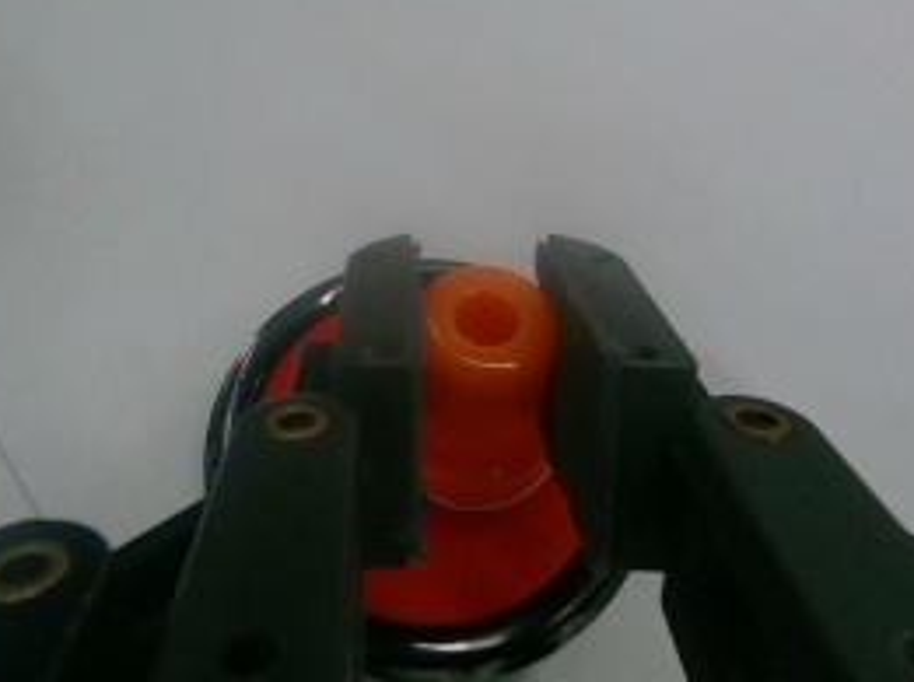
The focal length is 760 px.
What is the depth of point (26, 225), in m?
0.16
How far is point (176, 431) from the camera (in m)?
0.13
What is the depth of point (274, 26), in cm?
19.8
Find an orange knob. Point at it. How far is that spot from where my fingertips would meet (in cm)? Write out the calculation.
Where the fingertips would meet: at (472, 305), depth ≈ 11.2 cm
Orange knob: at (488, 313), depth ≈ 9.6 cm
Ahead = object depth - fingertip depth = 9.6 - 11.2 = -1.6 cm
Right of the fingertips ≈ 0.1 cm
Down from the fingertips ≈ 0.0 cm
Distance = sqrt(ahead^2 + right^2 + down^2) = sqrt((-1.6)^2 + 0.1^2 + 0.0^2) = 1.6 cm
